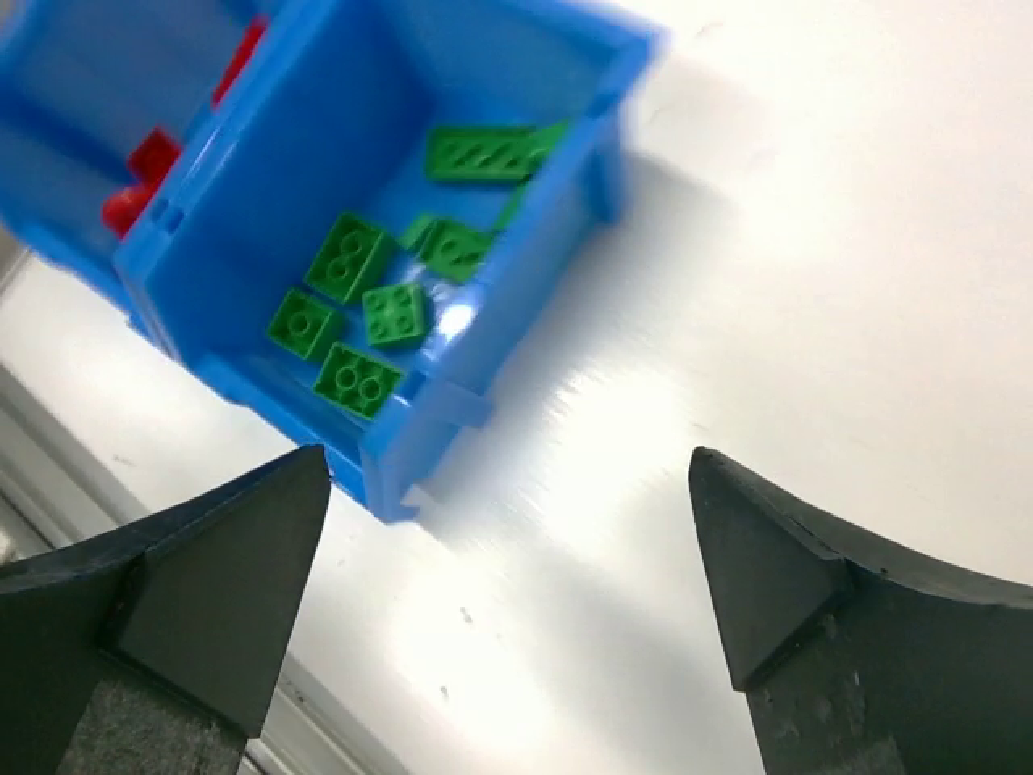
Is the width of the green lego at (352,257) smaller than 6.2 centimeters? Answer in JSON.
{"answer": true}
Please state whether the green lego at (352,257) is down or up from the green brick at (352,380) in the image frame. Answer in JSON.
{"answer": "up"}
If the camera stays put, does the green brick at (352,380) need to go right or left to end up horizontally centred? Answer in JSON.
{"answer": "right"}
